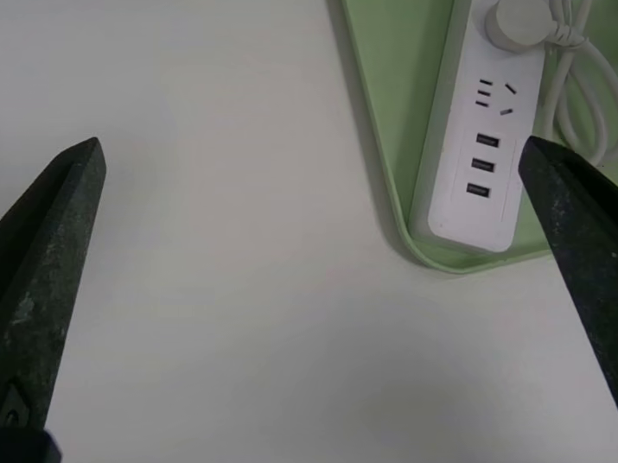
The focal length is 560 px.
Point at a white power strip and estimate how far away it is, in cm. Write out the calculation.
Pixel: (487, 85)
Edge pixels: (446, 45), (544, 63)
Span in pixels = √((544 - 446)² + (63 - 45)²) = 100 px
Physical span ≈ 5.4 cm
Distance from the camera = focal length × physical span / span in pixels = 560 × 5.4 / 100 = 30.2 cm
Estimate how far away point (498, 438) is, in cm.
30.7
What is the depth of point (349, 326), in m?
0.310
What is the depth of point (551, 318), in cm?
32.1
